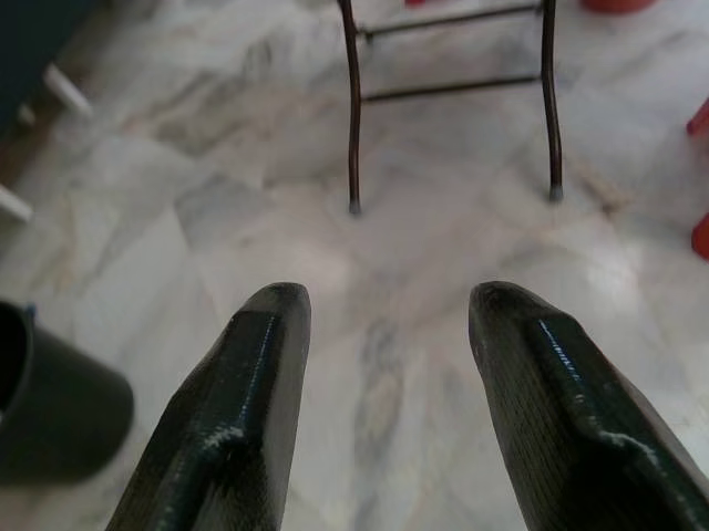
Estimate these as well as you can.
What's the depth to pixel (x=556, y=81)? [centimetres] Leave out the unit.
105.0
What is the depth value of pixel (x=325, y=476)? [centimetres] Leave out the unit.
74.1
what depth is pixel (x=464, y=141) at
[centimetres] Leave out the unit.
101.9
Could you estimate how far pixel (x=67, y=420) is from the camera? [centimetres] Leave out the unit.
78.1
What's the range from the camera to pixel (x=692, y=346)? [centimetres] Leave out the unit.
72.7
How far back from the lens is pixel (x=448, y=371)? [centimetres] Leave out the unit.
78.1
30cm — is pixel (x=688, y=330) closer than that to the camera? True or false?
False
How far apart are pixel (x=692, y=346) and pixel (x=688, y=330) in real space, point to point? [centimetres] Leave out the unit.
3.1
